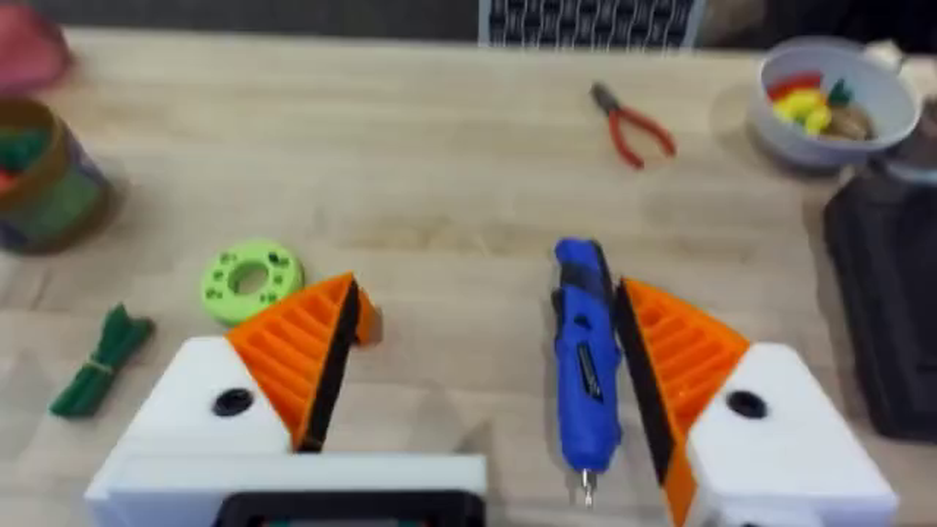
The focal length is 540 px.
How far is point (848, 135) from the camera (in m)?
0.537
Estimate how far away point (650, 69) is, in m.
0.658
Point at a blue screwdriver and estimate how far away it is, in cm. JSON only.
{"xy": [587, 349], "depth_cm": 42.8}
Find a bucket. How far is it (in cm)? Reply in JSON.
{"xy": [53, 199], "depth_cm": 49.7}
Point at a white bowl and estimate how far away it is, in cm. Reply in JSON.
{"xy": [827, 56], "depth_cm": 57.5}
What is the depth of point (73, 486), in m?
0.428
